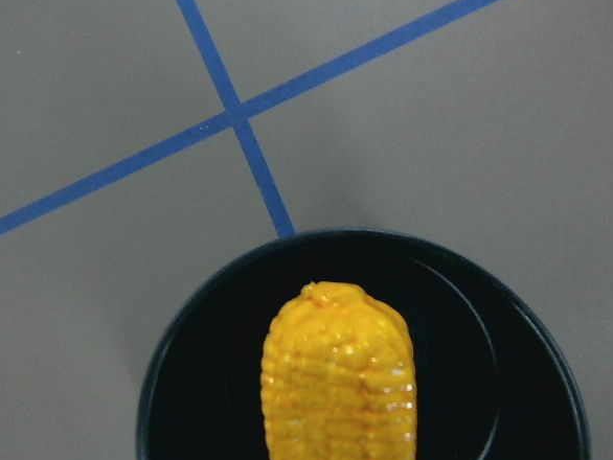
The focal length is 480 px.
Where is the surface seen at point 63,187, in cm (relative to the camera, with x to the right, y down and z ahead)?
(-15.0, -2.6, 29.5)

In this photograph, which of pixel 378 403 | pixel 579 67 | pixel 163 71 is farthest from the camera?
pixel 163 71

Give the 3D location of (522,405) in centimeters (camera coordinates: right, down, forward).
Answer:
(10.9, 8.9, 24.6)

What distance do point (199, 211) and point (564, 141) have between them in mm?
205

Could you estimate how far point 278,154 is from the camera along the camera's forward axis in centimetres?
27.7

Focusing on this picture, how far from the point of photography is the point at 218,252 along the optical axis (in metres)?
0.28

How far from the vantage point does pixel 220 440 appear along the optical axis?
0.25 metres

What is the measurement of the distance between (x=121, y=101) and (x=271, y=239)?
124 mm

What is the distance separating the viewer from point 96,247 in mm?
293

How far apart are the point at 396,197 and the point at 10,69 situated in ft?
0.83

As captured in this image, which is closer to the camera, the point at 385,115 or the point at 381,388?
the point at 381,388

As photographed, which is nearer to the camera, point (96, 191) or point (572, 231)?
point (572, 231)

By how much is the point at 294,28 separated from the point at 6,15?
0.18 metres

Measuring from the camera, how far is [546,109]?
258mm

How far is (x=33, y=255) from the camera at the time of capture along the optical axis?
11.74 inches

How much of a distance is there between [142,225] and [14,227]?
8.6 cm

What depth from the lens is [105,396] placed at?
0.29 meters

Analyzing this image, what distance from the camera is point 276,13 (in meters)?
0.28

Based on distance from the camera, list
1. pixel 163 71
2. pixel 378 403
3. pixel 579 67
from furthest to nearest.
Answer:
pixel 163 71
pixel 579 67
pixel 378 403

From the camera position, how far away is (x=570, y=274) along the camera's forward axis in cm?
25.8

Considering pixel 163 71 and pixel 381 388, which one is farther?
pixel 163 71

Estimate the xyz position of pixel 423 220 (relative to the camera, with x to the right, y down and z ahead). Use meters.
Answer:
(0.064, -0.006, 0.268)

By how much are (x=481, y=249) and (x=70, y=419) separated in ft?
0.87
